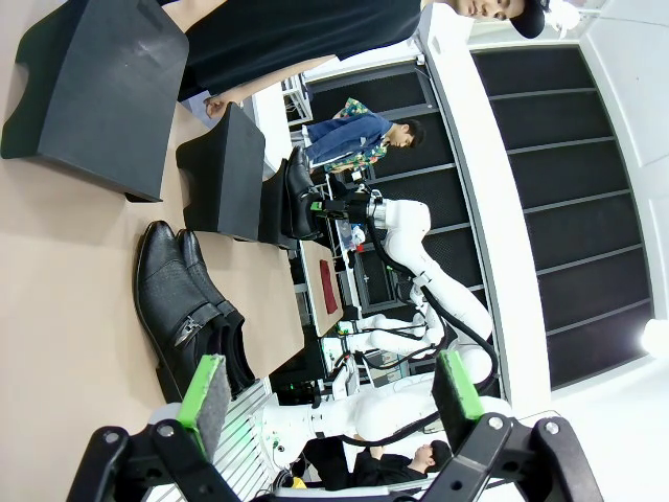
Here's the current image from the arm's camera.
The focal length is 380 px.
Prompt: I need to know which of the surface at (179, 214) and the surface at (582, 50) is farther from the camera.
Response: The surface at (582, 50).

Prompt: I need to know which of the surface at (586, 123) and the surface at (644, 120) is farther from the camera.
Response: The surface at (586, 123).

Prompt: distance from camera to the surface at (457, 28)?
Response: 456 cm.

Prompt: Tell me the distance between the surface at (504, 172) and the surface at (457, 28).
Response: 219 cm.

Prompt: Where along the depth axis is the surface at (504, 172), counting from the camera?
Response: 472 cm.

Prompt: What's the depth of the surface at (592, 270) in this frame?
Response: 450 cm.

